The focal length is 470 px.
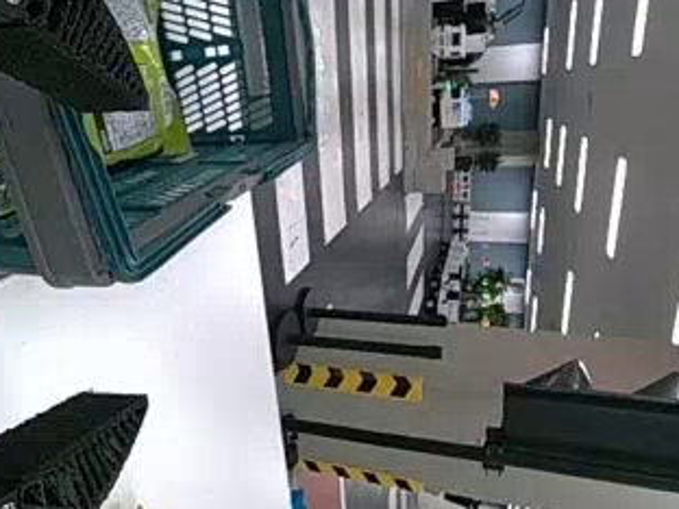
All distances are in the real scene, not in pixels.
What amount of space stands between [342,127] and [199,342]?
3285mm

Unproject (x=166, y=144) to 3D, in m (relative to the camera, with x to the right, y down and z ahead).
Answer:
(-0.155, -0.098, 0.416)

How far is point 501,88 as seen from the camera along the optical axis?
43.819 feet

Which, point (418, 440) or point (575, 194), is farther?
point (575, 194)

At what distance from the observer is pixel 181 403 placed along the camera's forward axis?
1.761 ft

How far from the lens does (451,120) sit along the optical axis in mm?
8905

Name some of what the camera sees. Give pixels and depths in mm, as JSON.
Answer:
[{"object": "crate", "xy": [62, 212], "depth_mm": 200}]

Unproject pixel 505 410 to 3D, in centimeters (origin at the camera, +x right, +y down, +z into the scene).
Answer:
(59.7, 55.9, 170.8)

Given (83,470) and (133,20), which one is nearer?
(83,470)

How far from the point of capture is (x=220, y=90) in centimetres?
46.5

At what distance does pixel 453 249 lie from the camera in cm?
1301.5

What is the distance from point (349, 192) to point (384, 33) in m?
2.061

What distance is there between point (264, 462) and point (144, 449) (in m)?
0.317

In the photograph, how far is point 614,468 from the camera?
1.555 meters

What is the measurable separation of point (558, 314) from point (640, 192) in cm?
453.7

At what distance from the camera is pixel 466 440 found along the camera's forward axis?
2.537 meters

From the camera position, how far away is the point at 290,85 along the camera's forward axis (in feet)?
1.444

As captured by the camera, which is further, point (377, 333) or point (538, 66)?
point (538, 66)
